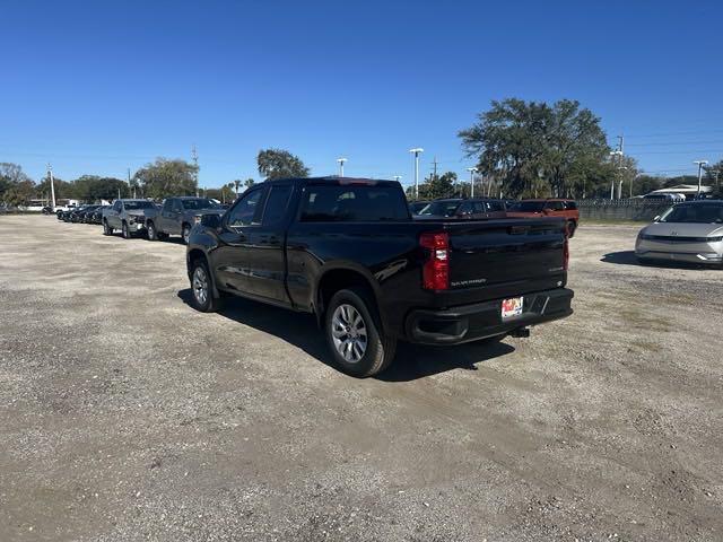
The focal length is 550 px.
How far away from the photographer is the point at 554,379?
201 inches

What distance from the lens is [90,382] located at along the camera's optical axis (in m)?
5.08

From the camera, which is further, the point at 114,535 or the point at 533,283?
the point at 533,283

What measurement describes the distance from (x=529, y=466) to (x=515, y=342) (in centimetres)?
287

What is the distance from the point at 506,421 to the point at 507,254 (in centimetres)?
140

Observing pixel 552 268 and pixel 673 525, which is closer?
pixel 673 525

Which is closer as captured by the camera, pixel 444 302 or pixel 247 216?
pixel 444 302

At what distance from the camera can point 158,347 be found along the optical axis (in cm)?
625

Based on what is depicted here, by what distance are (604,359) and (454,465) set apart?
2.92 metres

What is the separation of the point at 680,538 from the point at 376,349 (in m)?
2.61

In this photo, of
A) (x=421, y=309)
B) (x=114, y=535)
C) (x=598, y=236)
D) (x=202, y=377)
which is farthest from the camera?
(x=598, y=236)

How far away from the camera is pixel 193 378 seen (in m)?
5.16

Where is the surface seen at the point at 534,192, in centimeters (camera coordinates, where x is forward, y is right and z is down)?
(6028, 1891, -856)

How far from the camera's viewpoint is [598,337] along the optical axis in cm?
661

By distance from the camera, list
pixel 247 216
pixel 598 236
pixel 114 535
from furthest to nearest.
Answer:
pixel 598 236, pixel 247 216, pixel 114 535

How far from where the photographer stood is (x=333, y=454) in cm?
370

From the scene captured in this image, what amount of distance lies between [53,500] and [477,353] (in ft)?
13.2

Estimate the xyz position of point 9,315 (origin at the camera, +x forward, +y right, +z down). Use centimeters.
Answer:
(797, -507, 64)

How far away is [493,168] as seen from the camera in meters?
62.8

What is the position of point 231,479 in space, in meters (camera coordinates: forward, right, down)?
(3.39, -0.80, 1.28)

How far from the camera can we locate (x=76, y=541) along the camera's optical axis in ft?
9.19

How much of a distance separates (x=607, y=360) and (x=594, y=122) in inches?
2429

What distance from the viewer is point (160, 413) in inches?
172
